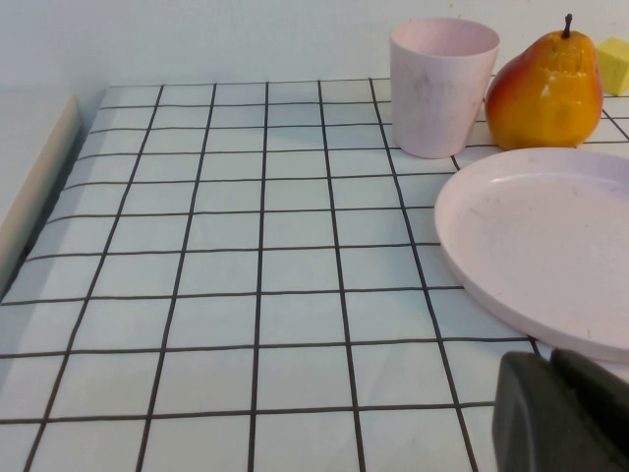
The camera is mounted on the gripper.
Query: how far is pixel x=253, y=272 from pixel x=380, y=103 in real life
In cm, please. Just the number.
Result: 23.9
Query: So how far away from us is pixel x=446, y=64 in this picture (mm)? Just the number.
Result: 407
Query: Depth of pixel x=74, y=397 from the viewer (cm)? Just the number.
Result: 28.9
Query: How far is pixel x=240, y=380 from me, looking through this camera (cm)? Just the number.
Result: 29.6
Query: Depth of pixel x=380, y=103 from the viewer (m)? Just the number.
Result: 0.526
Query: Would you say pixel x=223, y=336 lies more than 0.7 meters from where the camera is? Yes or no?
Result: No.
